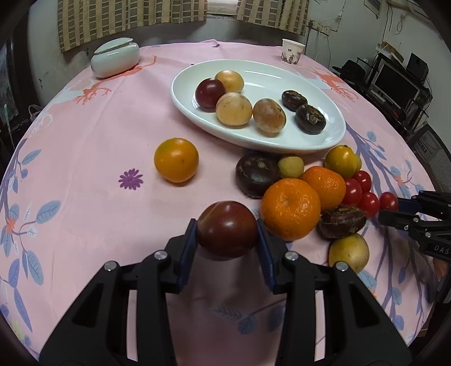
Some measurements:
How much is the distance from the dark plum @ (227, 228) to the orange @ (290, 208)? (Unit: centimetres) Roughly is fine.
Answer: 5 cm
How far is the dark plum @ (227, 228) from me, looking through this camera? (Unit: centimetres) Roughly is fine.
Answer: 9 cm
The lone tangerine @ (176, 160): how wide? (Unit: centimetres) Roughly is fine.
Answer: 4 cm
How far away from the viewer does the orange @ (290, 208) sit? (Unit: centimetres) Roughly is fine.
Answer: 11 cm
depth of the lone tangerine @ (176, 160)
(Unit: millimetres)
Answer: 133 mm
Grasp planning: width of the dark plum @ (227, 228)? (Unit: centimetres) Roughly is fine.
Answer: 4 cm
